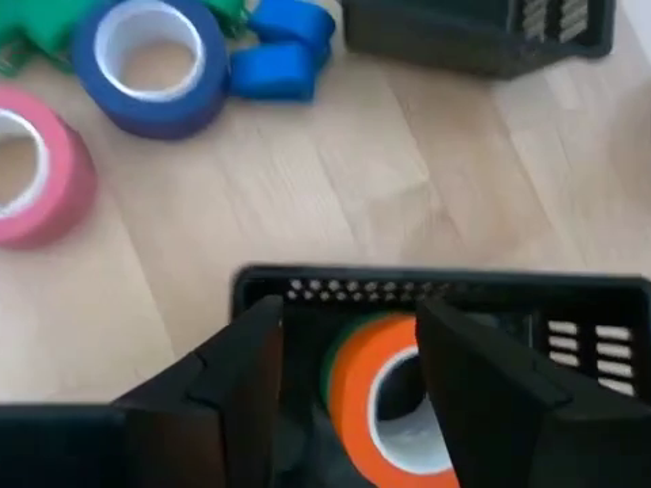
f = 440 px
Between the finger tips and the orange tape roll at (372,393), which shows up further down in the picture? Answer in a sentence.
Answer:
In the picture, the orange tape roll at (372,393) appears further down.
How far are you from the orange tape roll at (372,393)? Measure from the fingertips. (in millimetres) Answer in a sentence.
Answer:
The separation between the fingertips and the orange tape roll at (372,393) measures 44 mm.
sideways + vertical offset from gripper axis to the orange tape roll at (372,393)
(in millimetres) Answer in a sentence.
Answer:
To line the gripper up with the orange tape roll at (372,393) in its own frame, it should move 8 mm right and 39 mm down.
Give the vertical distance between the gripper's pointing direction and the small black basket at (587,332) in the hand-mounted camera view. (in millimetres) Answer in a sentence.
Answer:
The tool-frame vertical offset from the gripper line to the small black basket at (587,332) comes out to 43 mm down.
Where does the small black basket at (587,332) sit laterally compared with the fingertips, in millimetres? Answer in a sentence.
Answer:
Compared with the fingertips, the small black basket at (587,332) sits off to the side by 104 mm right.
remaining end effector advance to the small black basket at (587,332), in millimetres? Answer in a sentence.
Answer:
Measured along the approach axis, the fingertips are short of the small black basket at (587,332) by 62 mm.
